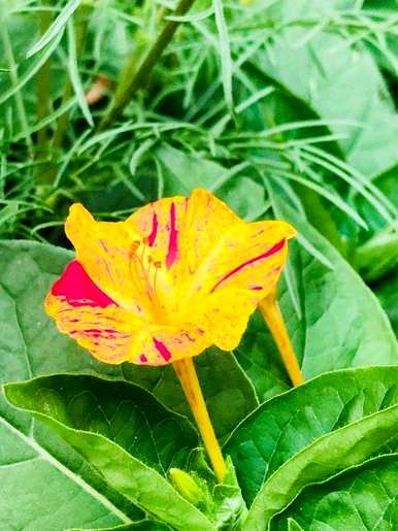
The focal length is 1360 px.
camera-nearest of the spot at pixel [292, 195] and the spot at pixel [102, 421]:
The spot at pixel [102, 421].
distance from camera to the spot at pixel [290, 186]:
21cm.
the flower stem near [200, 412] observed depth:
17cm.
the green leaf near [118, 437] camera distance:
17cm.
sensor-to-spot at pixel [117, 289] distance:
17cm.
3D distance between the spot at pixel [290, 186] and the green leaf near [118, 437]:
6cm.
